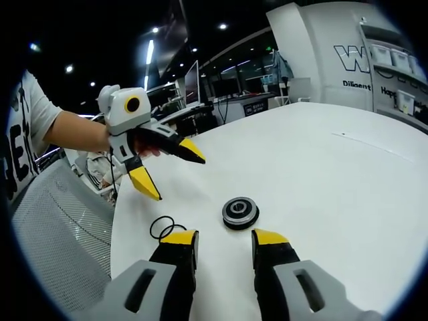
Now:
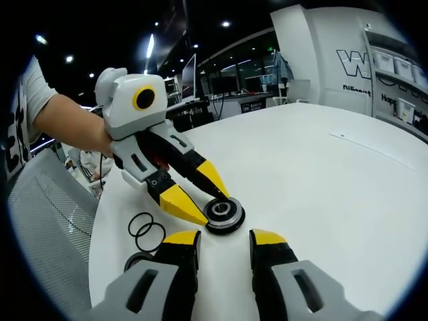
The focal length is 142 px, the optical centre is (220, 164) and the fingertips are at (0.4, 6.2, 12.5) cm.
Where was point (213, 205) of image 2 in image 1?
[231, 204]
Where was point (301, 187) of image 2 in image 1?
[305, 186]
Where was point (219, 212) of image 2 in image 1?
[237, 211]
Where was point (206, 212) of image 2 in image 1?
[225, 210]
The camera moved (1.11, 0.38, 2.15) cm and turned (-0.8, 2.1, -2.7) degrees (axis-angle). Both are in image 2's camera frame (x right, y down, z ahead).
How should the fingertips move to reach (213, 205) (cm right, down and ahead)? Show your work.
Same point in image 1: (231, 204)
Lens distortion: small
Corrected for the turn = (231, 204) rotated by (0.8, -2.1, 2.7) degrees = (224, 202)
Shift in x = 224 - 213 = 11 px
Pixels from centre = 224 - 220 = 4 px
Depth = (focal length * move right - pixels from centre * move ahead) / shift = (142 * 1.11 - 4 * 2.15) / 11 = (157.62 - 8.6) / 11 = 149.02 / 11 = 13.5 cm
Right of the camera = (x - centre x) * depth / focal length = (213 - 220) * 13.5 / 142 = -0.7 cm
Down from the camera = (y - centre y) * depth / focal length = (205 - 164) * 13.5 / 142 = 3.9 cm
From the fingertips = (right, down, depth) - fingertips = (-0.7, 3.9, 13.5) - (0.4, 6.2, 12.5) = (-1.1, -2.3, 1.0) cm
Between the fingers? no
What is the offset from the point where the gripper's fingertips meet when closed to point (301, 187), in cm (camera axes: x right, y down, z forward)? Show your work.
Same point in image 1: (305, 186)
Lens distortion: too large to triangulate
Depth ≈ 16.6 cm
Right of the camera ≈ 10.8 cm
Down from the camera ≈ 3.1 cm
From the fingertips = (right, down, depth) - fingertips = (10.8, 3.1, 16.6) - (0.4, 6.2, 12.5) = (10.4, -3.1, 4.1) cm
Between the fingers? no
